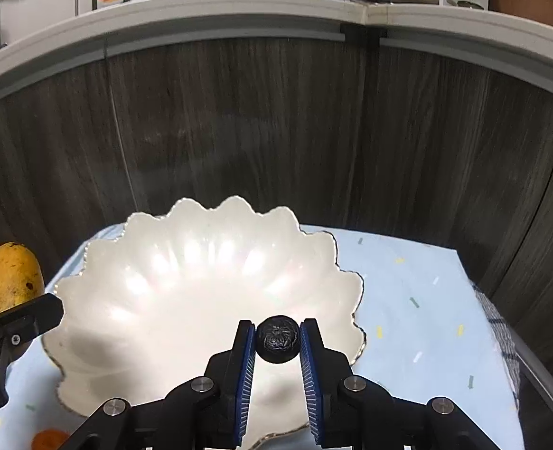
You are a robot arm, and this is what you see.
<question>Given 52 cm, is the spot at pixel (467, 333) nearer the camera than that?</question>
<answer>yes</answer>
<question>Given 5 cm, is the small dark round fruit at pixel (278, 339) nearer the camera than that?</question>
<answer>no</answer>
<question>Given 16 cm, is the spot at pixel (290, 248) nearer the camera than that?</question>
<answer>no</answer>
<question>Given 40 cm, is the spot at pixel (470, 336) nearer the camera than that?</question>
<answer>yes</answer>
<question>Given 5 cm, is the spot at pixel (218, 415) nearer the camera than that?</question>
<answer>no</answer>
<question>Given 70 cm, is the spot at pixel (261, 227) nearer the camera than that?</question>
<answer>yes</answer>
